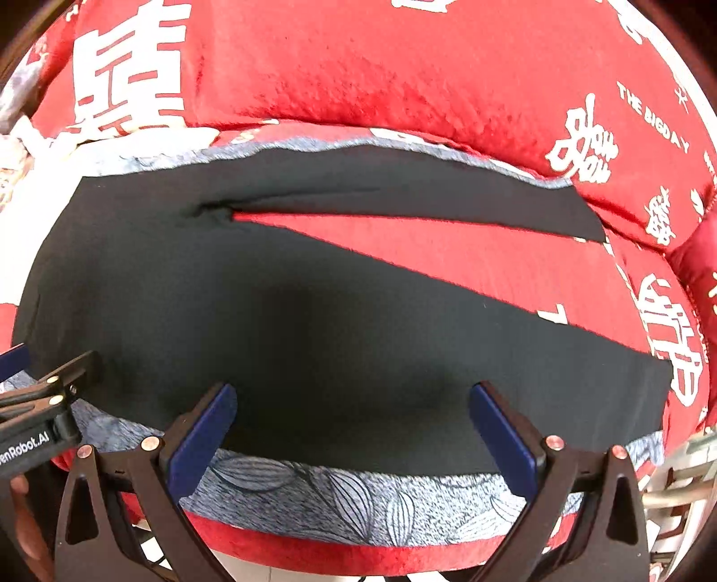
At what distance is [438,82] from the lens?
0.879ft

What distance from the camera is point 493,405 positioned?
0.089 meters

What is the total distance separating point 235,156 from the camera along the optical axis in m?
0.254

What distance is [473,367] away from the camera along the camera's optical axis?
0.520 feet

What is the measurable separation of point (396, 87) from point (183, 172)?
287 millimetres

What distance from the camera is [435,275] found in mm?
197

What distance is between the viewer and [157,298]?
0.488ft

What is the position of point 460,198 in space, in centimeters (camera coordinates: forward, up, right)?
(24.3, 10.4, 10.5)

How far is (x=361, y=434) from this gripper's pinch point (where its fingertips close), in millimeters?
32

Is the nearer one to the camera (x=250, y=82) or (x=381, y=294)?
(x=381, y=294)

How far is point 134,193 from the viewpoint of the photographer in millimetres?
211

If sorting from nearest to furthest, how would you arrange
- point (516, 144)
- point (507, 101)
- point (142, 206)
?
point (142, 206), point (507, 101), point (516, 144)

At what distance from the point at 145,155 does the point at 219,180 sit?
0.184 m

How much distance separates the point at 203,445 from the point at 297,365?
74mm

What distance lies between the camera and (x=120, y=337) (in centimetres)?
13.5

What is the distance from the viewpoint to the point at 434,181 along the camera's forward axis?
0.244m

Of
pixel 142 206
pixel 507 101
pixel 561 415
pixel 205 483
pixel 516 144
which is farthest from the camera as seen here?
pixel 516 144

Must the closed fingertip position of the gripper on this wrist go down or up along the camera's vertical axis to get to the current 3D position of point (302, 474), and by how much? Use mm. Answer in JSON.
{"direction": "down", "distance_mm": 51}

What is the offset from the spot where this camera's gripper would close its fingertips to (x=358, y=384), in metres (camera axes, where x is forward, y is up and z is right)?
(0.017, -0.006, 0.002)

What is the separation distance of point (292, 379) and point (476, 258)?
6.73 inches

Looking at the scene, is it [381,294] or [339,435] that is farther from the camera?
[381,294]

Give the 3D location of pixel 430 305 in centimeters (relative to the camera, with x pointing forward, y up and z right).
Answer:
(17.4, -0.1, 5.0)

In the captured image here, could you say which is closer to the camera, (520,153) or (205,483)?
(205,483)

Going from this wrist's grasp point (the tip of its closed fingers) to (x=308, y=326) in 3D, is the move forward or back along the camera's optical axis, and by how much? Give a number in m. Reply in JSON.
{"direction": "forward", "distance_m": 0.028}

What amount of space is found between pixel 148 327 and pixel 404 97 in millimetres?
390

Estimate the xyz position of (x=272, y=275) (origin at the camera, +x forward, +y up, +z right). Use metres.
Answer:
(0.167, 0.018, -0.050)

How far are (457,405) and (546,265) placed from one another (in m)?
0.182
